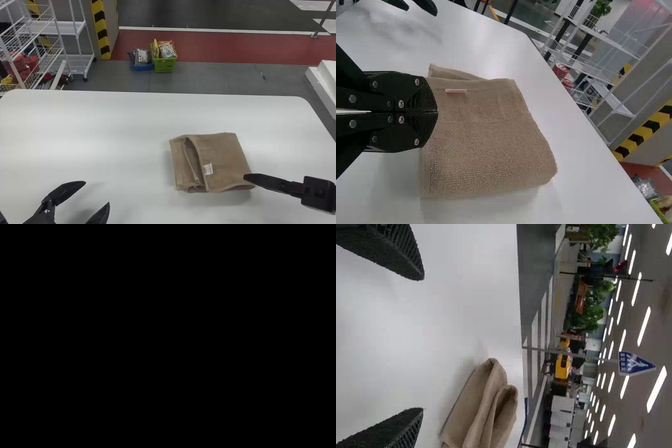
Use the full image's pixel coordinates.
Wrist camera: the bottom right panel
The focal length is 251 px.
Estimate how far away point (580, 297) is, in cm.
1092.8
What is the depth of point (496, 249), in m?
0.467
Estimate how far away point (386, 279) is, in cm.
22.8
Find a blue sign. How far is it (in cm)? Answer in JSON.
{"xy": [634, 363], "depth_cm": 341.5}
